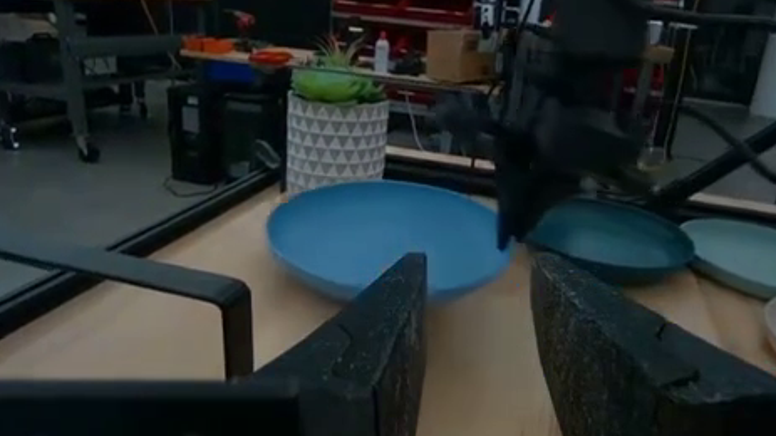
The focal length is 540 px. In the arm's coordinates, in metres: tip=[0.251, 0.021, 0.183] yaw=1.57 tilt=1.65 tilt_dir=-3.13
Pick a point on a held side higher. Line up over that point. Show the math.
Held side higher: at (386, 233)
Where the gripper would land: below the picture
Offset right in the picture ≈ -0.044 m
Offset up in the picture ≈ 0.375 m
Picture right, in the arm's axes = (cos(yaw), sin(yaw)) = (cos(1.57), sin(1.57)) = (0.001, 1.000)
Picture up, in the arm's axes = (-sin(yaw), cos(yaw)) = (-1.000, 0.001)
Move = offset right × picture right + offset up × picture up = -0.044 × (0.001, 1.000) + 0.375 × (-1.000, 0.001) = (-0.375, -0.044) m
New position = tip + move = (0.251, 0.021) + (-0.375, -0.044) = (-0.124, -0.023) m
Distance to move = √((-0.375)² + (-0.044)²) = 0.378 m
Lined up before the move (within 0.02 m)? 0.378 ≥ 0.02, so no
